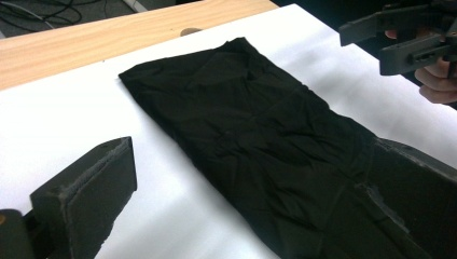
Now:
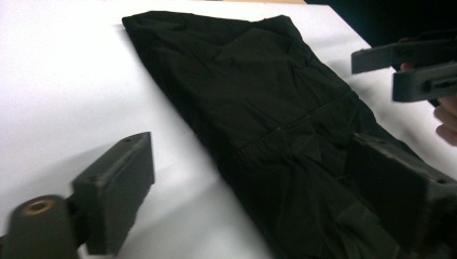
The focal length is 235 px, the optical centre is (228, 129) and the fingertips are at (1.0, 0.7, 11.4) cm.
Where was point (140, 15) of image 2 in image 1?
[129, 71]
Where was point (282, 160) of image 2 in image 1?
[230, 152]
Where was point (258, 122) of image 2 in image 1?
[214, 130]
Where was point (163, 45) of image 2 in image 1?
[147, 89]
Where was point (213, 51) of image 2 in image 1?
[186, 81]
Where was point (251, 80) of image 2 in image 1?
[215, 97]
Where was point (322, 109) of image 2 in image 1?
[275, 107]
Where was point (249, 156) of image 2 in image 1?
[208, 154]
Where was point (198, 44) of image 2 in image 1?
[173, 80]
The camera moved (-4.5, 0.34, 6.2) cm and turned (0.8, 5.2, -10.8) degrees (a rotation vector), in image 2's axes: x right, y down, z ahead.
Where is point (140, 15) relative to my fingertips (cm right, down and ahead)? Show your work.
In image 1: (129, 71)
Lens distortion: small
Without the rotation = (129, 71) rotated by (-0.8, -5.2, 10.8) degrees = (116, 52)
Shift in y = 52 − 15 = 37 px
Pixels from centre = 52 − 129 = -77 px
Depth = (focal length × move down − pixels from centre × move ahead) / shift = (235 × 0.34 − (-77) × 6.2) / 37 = (79.9 − (-477.4)) / 37 = 557.3 / 37 = 15.1 cm
Right of the camera = (x − centre x) × depth / focal length = (140 − 228) × 15.1 / 235 = -5.7 cm
Down from the camera = (y − centre y) × depth / focal length = (15 − 129) × 15.1 / 235 = -7.3 cm
Offset = (right, down, depth) − fingertips = (-5.7, -7.3, 15.1) − (1.0, 0.7, 11.4) = (-6.7, -8.0, 3.7) cm
Is that point where the fingertips would close? no
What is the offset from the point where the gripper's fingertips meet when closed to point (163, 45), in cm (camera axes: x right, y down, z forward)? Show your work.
In image 1: (147, 89)
Lens distortion: small
Without the rotation = (147, 89) rotated by (-0.8, -5.2, 10.8) degrees = (132, 74)
Shift in x = 132 − 163 = -31 px
Pixels from centre = 132 − 228 = -96 px
Depth = (focal length × move right − pixels from centre × move ahead) / shift = (235 × (-4.5) − (-96) × 6.2) / (-31) = (-1057.5 − (-595.2)) / (-31) = -462.3 / (-31) = 14.9 cm
Right of the camera = (x − centre x) × depth / focal length = (163 − 228) × 14.9 / 235 = -4.1 cm
Down from the camera = (y − centre y) × depth / focal length = (45 − 129) × 14.9 / 235 = -5.3 cm
Offset = (right, down, depth) − fingertips = (-4.1, -5.3, 14.9) − (1.0, 0.7, 11.4) = (-5.1, -6.0, 3.5) cm
Is that point where the fingertips would close? no
